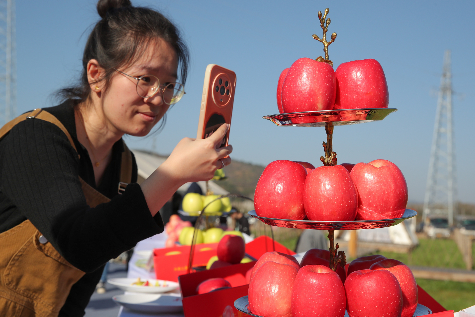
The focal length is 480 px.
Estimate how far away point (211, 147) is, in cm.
90.5
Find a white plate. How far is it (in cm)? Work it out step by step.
Position in the image: (142, 289)
Edges: (107, 282), (177, 287)
Size in the image = √((177 − 107)² + (287 − 282)²) = 70 px
Real size ≈ 21.5 cm
Distance = focal length × real size ÷ size in the image = 480 × 21.5 ÷ 70 = 147.4 cm
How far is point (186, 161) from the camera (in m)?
0.891
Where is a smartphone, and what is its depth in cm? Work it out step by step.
Position in the image: (216, 102)
Edges: (218, 146), (221, 66)
Size in the image = √((221 − 218)² + (146 − 66)²) = 80 px
Real size ≈ 15.4 cm
Distance = focal length × real size ÷ size in the image = 480 × 15.4 ÷ 80 = 92.4 cm
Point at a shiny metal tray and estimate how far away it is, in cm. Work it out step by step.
Position in the image: (334, 223)
Edges: (249, 214), (415, 214)
Size in the image = 415 − 249 = 166 px
Real size ≈ 25.5 cm
Distance = focal length × real size ÷ size in the image = 480 × 25.5 ÷ 166 = 73.7 cm
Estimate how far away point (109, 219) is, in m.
0.845
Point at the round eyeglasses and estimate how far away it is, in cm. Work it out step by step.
Position in the image: (155, 85)
Edges: (114, 68), (182, 96)
Size in the image = √((182 − 114)² + (96 − 68)²) = 74 px
Real size ≈ 16.5 cm
Distance = focal length × real size ÷ size in the image = 480 × 16.5 ÷ 74 = 107.0 cm
